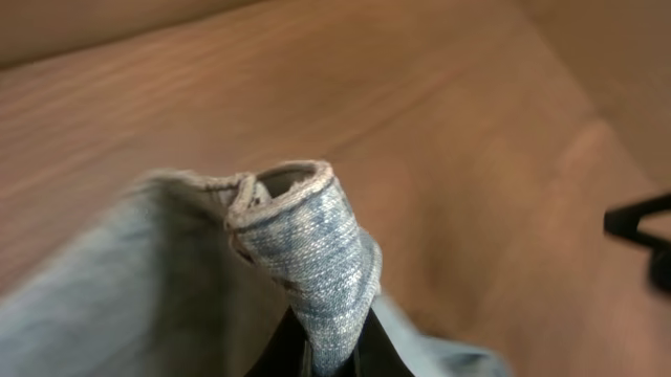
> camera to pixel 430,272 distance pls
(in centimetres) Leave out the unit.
31.8
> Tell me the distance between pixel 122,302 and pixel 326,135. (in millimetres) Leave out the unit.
202
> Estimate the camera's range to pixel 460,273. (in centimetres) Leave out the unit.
33.5
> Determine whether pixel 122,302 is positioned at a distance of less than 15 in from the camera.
Yes.
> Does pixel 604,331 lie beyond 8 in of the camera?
Yes.
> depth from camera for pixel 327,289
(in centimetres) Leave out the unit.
7.0
